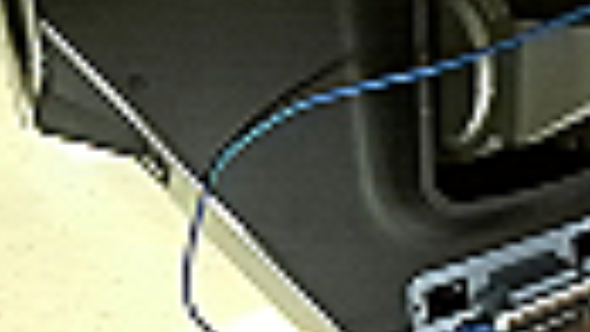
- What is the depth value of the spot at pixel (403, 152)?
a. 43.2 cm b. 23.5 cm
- a
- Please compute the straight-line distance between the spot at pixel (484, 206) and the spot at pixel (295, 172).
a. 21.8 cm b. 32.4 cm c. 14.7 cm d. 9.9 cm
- c
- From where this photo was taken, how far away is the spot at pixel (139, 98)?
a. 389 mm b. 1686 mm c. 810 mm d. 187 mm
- a
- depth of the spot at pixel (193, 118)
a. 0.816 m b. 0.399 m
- b
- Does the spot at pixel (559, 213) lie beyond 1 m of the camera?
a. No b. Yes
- a
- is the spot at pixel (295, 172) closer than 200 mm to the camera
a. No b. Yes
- a
